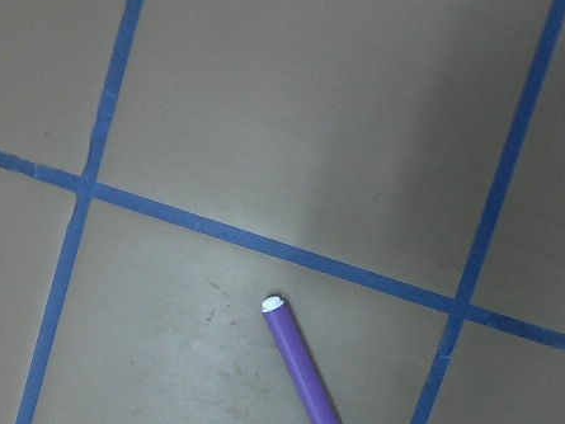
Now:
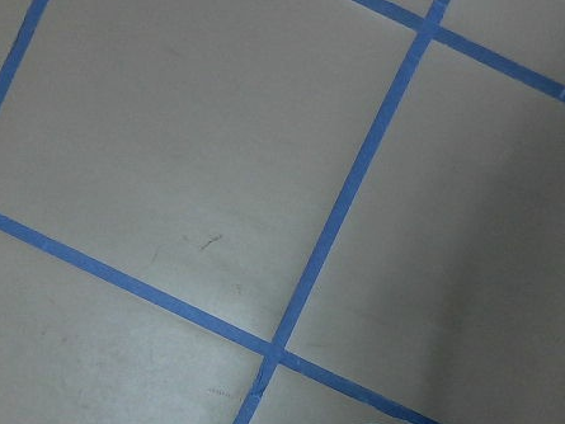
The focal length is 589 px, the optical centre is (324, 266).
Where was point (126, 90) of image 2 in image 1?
[263, 39]
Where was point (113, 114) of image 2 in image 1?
[252, 69]
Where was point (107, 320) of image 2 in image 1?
[274, 297]
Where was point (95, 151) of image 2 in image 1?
[238, 114]
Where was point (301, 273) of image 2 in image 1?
[480, 219]
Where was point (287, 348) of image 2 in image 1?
[472, 302]
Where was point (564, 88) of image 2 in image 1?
out of view
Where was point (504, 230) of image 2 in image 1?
out of view
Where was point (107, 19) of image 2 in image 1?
out of view
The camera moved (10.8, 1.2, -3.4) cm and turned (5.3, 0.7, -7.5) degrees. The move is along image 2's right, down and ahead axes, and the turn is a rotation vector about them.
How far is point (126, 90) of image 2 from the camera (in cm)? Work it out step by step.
Same point in image 1: (263, 39)
Lens distortion: small
Corrected for the turn = (263, 39) rotated by (-5.3, -0.7, 7.5) degrees = (284, 93)
Shift in x = 284 - 126 = 158 px
Pixels from centre = 284 - 324 = -40 px
Depth = (focal length * move right - pixels from centre * move ahead) / shift = (589 * 10.8 - (-40) * (-3.4)) / 158 = (6361.2 - 136) / 158 = 6225.2 / 158 = 39.4 cm
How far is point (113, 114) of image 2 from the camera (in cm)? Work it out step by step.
Same point in image 1: (252, 69)
Lens distortion: small
Corrected for the turn = (252, 69) rotated by (-5.3, -0.7, 7.5) degrees = (269, 120)
Shift in x = 269 - 113 = 156 px
Pixels from centre = 269 - 324 = -55 px
Depth = (focal length * move right - pixels from centre * move ahead) / shift = (589 * 10.8 - (-55) * (-3.4)) / 156 = (6361.2 - 187) / 156 = 6174.2 / 156 = 39.6 cm
